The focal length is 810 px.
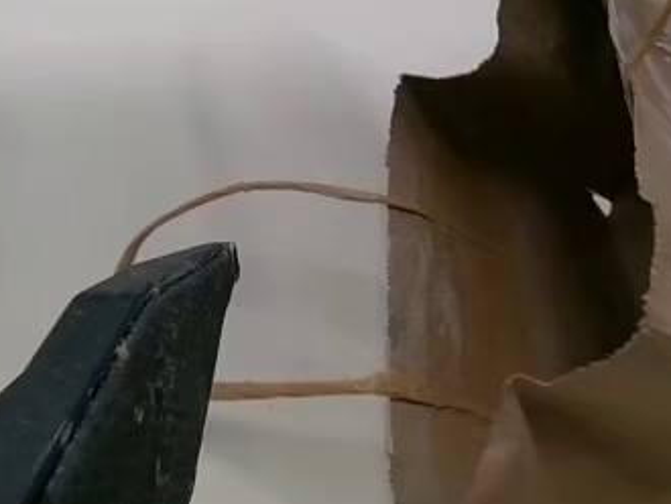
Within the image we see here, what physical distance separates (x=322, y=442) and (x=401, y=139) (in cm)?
14.5

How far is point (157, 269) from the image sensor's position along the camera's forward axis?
90mm

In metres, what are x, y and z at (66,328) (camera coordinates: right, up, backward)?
(-0.024, -0.007, -0.077)

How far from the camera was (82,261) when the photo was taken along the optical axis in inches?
11.87

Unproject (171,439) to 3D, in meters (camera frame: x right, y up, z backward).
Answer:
(-0.016, -0.018, -0.083)

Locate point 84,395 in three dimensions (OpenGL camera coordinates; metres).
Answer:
(-0.020, -0.011, -0.068)

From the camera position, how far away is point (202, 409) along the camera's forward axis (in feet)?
0.307

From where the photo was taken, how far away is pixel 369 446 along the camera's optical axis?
0.256 metres

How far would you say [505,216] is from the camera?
0.332m

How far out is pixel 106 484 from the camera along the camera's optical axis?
6.9 cm

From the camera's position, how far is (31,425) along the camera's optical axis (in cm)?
6.6

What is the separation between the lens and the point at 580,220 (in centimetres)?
32.9

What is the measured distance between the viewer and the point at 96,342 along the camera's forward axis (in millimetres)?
74
